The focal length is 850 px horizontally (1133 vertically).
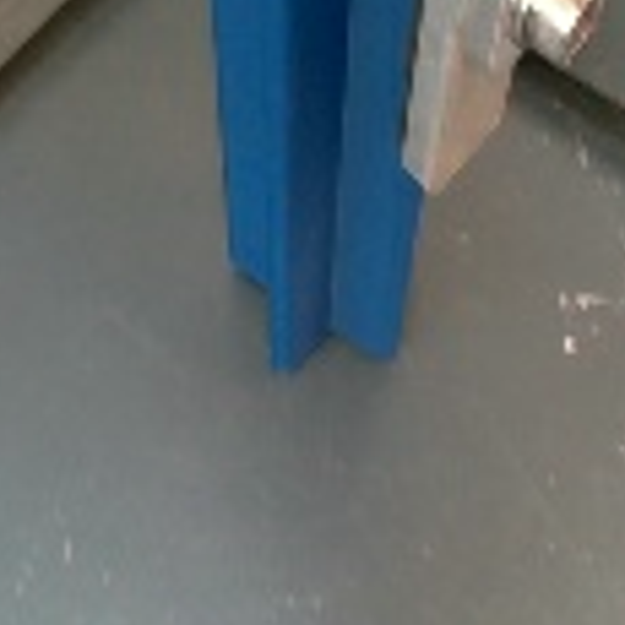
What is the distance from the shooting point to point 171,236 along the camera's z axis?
0.212 metres

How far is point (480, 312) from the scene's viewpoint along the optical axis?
20.1 cm

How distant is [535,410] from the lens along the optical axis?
190mm

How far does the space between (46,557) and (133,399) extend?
0.031 metres

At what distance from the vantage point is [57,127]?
0.748ft

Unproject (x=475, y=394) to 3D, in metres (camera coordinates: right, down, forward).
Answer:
(0.036, 0.013, 0.192)

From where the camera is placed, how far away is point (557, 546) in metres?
0.177

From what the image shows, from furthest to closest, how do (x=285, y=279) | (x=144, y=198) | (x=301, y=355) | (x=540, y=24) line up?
1. (x=144, y=198)
2. (x=301, y=355)
3. (x=285, y=279)
4. (x=540, y=24)

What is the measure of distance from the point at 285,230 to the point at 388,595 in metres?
0.059

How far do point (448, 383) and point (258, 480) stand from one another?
0.045 m

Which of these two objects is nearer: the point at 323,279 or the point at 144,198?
the point at 323,279

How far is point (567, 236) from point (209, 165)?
0.299 feet

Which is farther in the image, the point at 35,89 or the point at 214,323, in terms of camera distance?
the point at 35,89

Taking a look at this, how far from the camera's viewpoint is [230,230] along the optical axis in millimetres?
193

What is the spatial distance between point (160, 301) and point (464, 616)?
0.285 feet

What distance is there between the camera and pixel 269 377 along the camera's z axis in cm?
19.5

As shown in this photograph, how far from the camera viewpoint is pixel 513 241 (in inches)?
8.22

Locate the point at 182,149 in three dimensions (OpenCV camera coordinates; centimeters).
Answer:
(-3.5, -3.3, 22.4)

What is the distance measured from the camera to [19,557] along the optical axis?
179 millimetres

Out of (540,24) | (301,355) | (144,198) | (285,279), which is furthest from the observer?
(144,198)

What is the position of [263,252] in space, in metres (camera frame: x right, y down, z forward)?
(-0.011, -0.010, 0.188)

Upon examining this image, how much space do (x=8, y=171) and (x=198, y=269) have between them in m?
0.059

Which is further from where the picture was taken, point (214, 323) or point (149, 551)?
point (214, 323)
